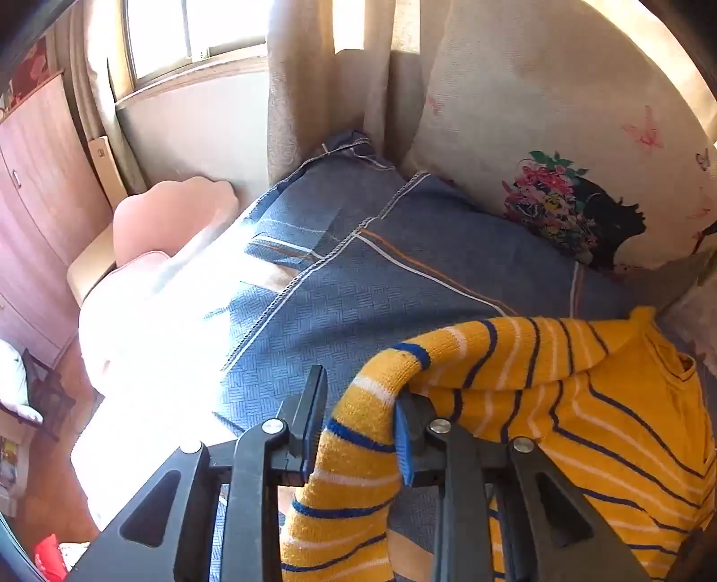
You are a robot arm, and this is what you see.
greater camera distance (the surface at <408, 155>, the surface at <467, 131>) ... the surface at <408, 155>
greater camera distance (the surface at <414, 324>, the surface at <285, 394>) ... the surface at <414, 324>
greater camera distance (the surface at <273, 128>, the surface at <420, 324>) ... the surface at <273, 128>
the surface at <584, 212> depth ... 7.2 in
